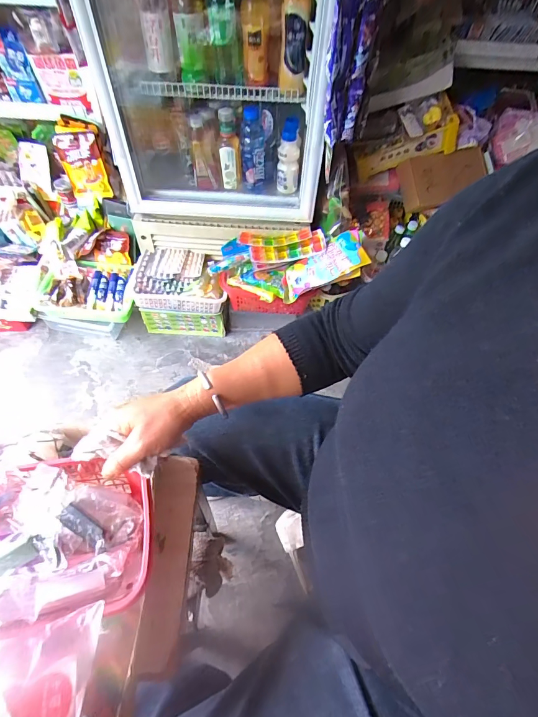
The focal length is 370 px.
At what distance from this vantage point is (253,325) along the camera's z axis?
44.45 inches

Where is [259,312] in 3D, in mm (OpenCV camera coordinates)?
(-26, -136, 1075)

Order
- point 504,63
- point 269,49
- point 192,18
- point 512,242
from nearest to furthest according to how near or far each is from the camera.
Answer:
1. point 512,242
2. point 192,18
3. point 269,49
4. point 504,63

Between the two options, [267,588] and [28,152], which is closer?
[267,588]

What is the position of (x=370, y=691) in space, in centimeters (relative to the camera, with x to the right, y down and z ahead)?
(10.7, 35.2, 38.8)

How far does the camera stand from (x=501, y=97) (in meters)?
1.19

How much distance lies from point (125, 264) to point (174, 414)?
0.87 meters

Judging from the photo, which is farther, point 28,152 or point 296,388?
point 28,152

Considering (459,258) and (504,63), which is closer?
(459,258)

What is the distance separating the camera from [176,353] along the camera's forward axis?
1.10 meters

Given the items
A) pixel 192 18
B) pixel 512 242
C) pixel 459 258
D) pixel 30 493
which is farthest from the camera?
pixel 192 18

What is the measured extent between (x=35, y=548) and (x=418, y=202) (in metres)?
1.17

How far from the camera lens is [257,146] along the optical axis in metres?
0.96

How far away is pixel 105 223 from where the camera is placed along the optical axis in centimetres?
107.4

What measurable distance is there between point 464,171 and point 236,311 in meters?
0.80

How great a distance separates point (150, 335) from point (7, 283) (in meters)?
0.42

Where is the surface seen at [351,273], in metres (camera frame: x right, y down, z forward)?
(0.206, -0.213, 0.918)

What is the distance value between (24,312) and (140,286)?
32.7 cm

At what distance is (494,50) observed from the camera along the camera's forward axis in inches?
41.76

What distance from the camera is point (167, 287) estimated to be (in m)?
1.04

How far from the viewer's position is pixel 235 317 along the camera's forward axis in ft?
3.59

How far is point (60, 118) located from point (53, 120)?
41mm

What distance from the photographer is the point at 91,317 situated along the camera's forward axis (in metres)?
1.04
